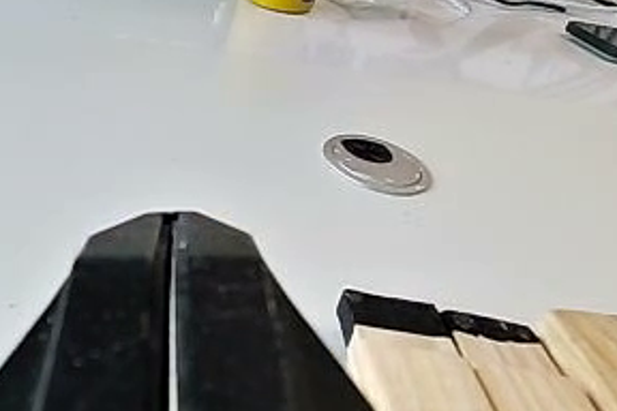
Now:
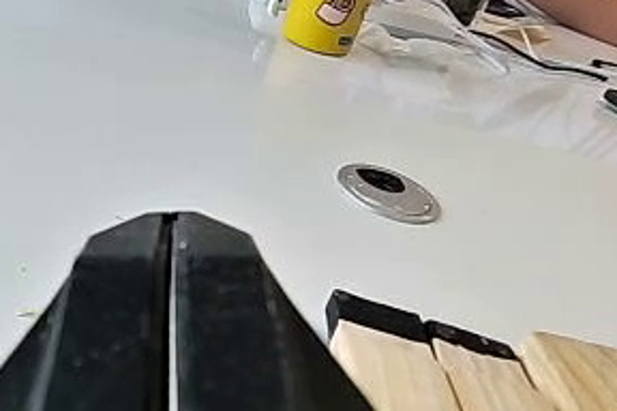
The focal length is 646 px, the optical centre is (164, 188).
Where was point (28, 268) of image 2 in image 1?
[16, 304]
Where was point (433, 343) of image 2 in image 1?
[455, 337]
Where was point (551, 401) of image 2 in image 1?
[581, 386]
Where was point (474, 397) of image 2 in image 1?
[506, 393]
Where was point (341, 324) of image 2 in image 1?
[358, 328]
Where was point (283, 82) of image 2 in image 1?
[248, 48]
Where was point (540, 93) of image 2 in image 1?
[505, 32]
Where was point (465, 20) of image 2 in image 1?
out of view
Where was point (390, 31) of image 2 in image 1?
out of view
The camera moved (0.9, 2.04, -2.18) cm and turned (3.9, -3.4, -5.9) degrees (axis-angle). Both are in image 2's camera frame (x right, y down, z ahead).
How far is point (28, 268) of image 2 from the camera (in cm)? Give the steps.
In image 1: (16, 304)
Lens distortion: small
Corrected for the turn = (16, 304) rotated by (-3.9, 3.4, 5.9) degrees = (41, 334)
Shift in y = 334 − 268 = 66 px
Pixels from centre = 334 − 188 = 146 px
Depth = (focal length × move down − pixels from centre × move ahead) ÷ shift = (646 × 2.04 − 146 × (-2.18)) ÷ 66 = (1317.84 − (-318.28)) ÷ 66 = 1636.12 ÷ 66 = 24.8 cm
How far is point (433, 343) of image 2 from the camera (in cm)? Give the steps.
In image 1: (455, 337)
Lens distortion: small
Corrected for the turn = (455, 337) rotated by (-3.9, 3.4, 5.9) degrees = (489, 422)
Shift in y = 422 − 343 = 79 px
Pixels from centre = 422 − 188 = 234 px
Depth = (focal length × move down − pixels from centre × move ahead) ÷ shift = (646 × 2.04 − 234 × (-2.18)) ÷ 79 = (1317.84 − (-510.12)) ÷ 79 = 1827.96 ÷ 79 = 23.1 cm
